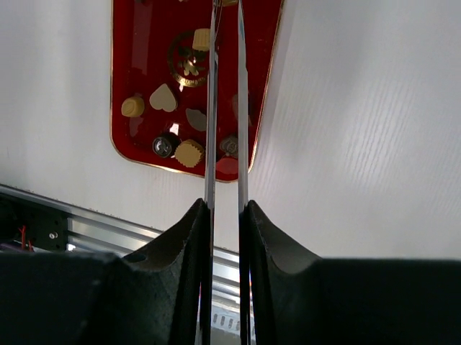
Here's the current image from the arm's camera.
the cream heart at (162, 100) physical width (centimeters): 3
